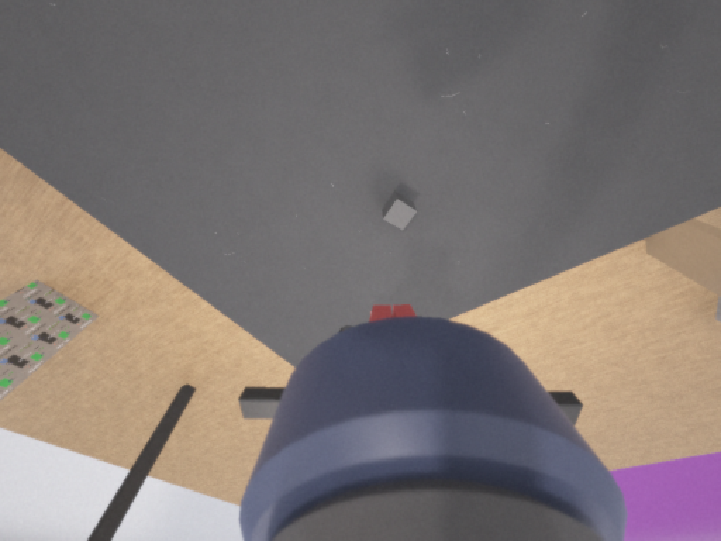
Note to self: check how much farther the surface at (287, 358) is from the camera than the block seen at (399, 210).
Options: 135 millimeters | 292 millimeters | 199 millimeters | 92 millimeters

199 millimeters

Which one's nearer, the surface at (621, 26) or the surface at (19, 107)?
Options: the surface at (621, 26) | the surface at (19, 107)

the surface at (621, 26)

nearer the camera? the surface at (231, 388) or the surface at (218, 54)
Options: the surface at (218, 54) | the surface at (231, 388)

the surface at (218, 54)

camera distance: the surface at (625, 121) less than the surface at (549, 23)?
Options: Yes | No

No

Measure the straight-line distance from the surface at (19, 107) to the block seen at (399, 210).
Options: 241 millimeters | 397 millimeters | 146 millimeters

397 millimeters

